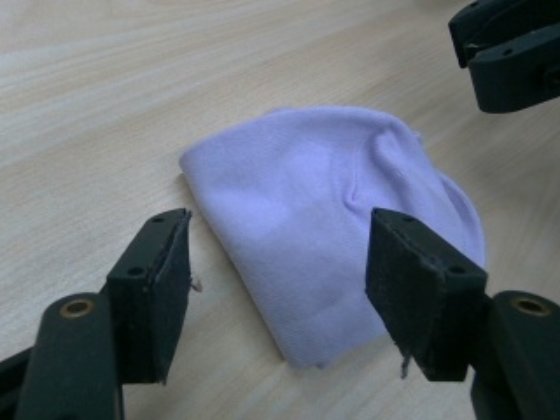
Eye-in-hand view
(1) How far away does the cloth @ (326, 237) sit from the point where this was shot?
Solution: Around 4.6 in.
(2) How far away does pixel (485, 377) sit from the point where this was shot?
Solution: Around 2.7 in.
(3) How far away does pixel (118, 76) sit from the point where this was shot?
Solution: Around 6.0 in.
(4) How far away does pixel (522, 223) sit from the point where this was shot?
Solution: Around 7.5 in.
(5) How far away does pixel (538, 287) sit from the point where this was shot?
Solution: Around 6.9 in.
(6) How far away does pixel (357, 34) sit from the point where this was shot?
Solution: Around 8.4 in.
